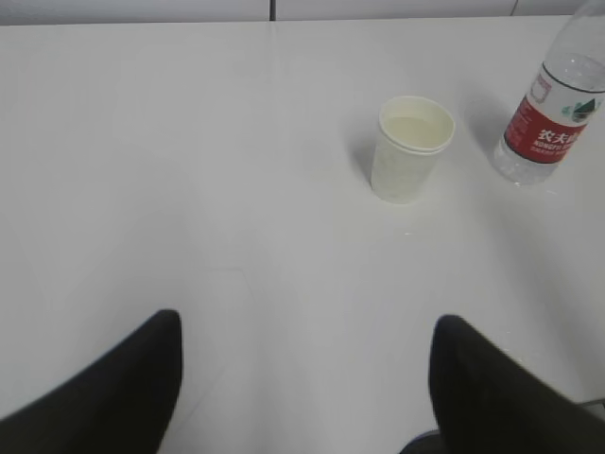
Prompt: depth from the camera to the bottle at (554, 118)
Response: Around 42.6 centimetres.

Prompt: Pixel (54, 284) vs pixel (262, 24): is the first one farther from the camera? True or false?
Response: False.

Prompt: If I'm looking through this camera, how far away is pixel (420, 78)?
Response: Around 61.7 centimetres.

